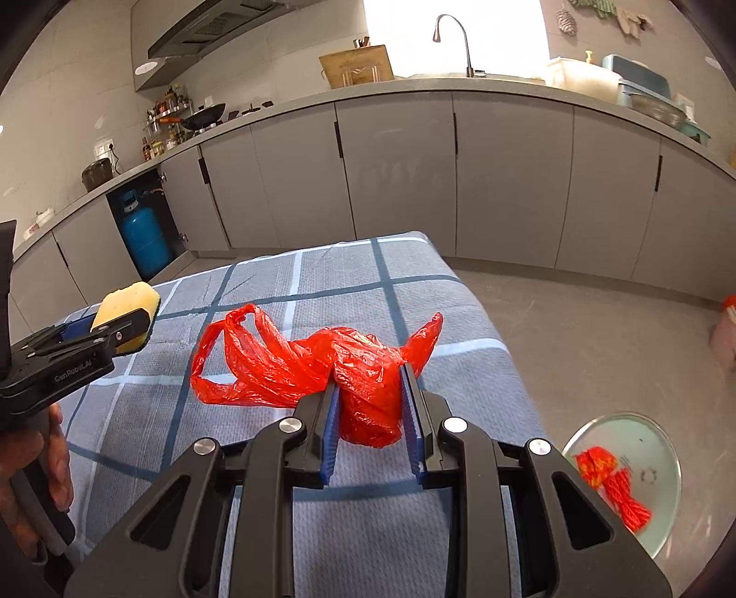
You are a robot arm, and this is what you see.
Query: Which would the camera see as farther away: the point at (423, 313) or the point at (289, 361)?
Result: The point at (423, 313)
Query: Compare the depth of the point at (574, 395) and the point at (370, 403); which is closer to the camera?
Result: The point at (370, 403)
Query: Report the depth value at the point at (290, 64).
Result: 120.4 cm
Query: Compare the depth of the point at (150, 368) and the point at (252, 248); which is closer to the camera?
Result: The point at (150, 368)
